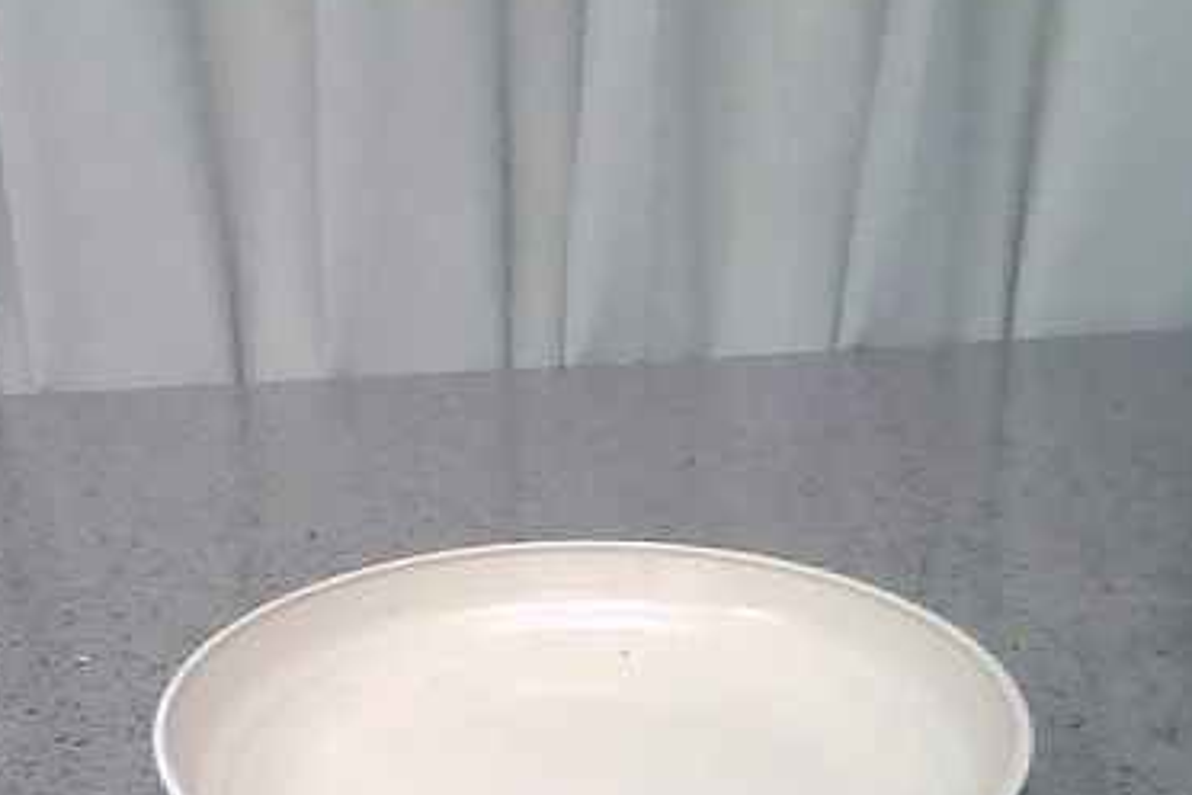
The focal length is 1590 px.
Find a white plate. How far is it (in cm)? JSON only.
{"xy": [594, 742], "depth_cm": 39.6}
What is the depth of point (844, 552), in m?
0.52
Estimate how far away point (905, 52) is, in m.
0.71
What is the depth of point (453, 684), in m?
0.42
